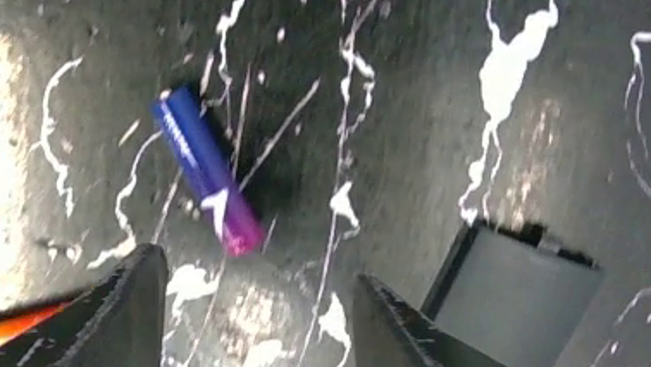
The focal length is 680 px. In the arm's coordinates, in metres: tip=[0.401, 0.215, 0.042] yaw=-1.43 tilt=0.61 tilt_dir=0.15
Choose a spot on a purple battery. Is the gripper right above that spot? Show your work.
Purple battery: at (240, 231)
Where the gripper would land: (257, 251)
Gap right in the image ≈ -0.004 m
Gap up in the image ≈ 0.009 m
Image right, in the arm's axes = (cos(yaw), sin(yaw)) = (cos(-1.43), sin(-1.43)) = (0.140, -0.990)
Image up, in the arm's axes = (-sin(yaw), cos(yaw)) = (0.990, 0.140)
Move = gap right · image right + gap up · image up = -0.004 · (0.140, -0.990) + 0.009 · (0.990, 0.140) = (0.008, 0.005) m
Goal = tip + move = (0.401, 0.215) + (0.008, 0.005) = (0.409, 0.220) m
Length of the move = √(0.008² + 0.005²) = 0.009 m
Lined up (within 0.02 m)? 0.009 < 0.02, so yes
